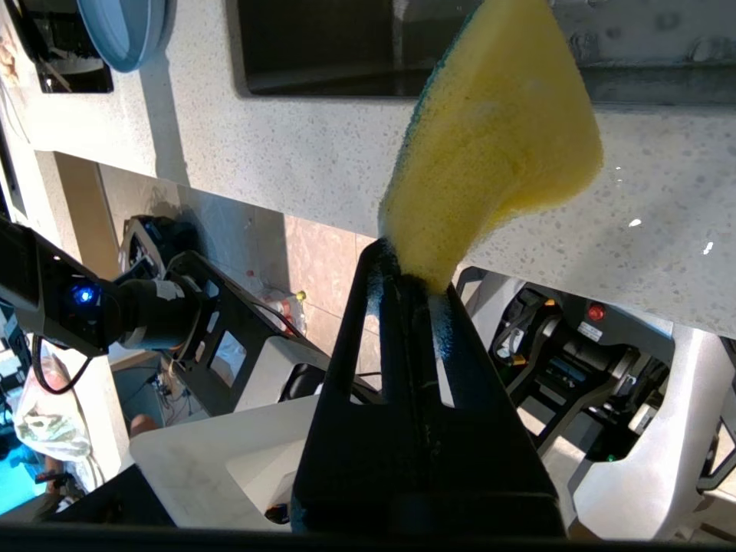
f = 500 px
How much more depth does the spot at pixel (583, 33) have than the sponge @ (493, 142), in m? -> 0.294
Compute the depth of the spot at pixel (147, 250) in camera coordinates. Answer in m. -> 2.389
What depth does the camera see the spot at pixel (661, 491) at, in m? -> 0.900
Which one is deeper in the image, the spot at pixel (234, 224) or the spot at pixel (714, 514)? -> spot at pixel (234, 224)
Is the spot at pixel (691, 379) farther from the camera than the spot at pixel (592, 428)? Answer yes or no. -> No.
